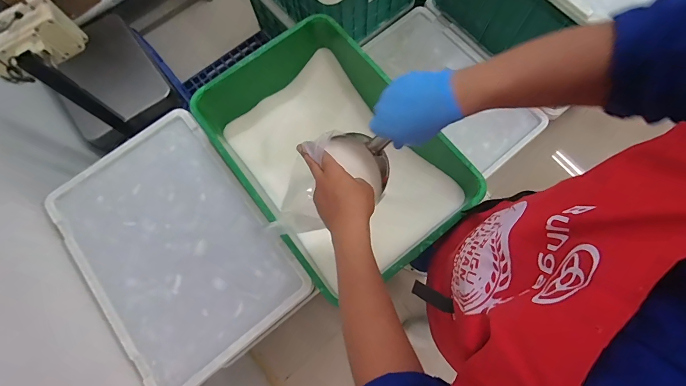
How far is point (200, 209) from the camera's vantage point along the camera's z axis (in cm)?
81.6

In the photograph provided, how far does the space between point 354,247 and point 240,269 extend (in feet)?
1.619

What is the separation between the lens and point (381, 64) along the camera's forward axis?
1.120 metres

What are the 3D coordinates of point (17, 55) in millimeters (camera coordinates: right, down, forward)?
(-823, -347, 807)

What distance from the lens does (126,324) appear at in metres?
0.763

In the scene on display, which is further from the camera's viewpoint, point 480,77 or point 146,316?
point 146,316

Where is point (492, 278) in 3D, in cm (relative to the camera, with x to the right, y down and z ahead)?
(15.4, 8.8, 32.9)

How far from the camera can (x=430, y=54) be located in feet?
3.791

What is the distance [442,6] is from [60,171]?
1437 mm

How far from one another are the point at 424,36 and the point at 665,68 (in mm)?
1013

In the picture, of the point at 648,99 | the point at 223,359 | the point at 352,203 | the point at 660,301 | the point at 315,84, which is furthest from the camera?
the point at 315,84

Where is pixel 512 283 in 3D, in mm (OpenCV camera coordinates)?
(165, 88, 311)

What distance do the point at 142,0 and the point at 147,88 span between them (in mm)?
510

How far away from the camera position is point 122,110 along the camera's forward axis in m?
1.478

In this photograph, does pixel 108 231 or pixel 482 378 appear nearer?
pixel 482 378

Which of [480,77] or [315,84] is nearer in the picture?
[480,77]

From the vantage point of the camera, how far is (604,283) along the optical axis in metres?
0.194

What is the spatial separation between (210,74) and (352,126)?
38.08 inches

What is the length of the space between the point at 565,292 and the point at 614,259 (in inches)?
1.43

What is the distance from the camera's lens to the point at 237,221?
0.806 m

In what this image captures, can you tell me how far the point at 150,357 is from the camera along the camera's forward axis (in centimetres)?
74.6

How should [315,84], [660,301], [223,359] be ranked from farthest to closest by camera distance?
[315,84] → [223,359] → [660,301]

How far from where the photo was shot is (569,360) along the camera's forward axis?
19.3 cm
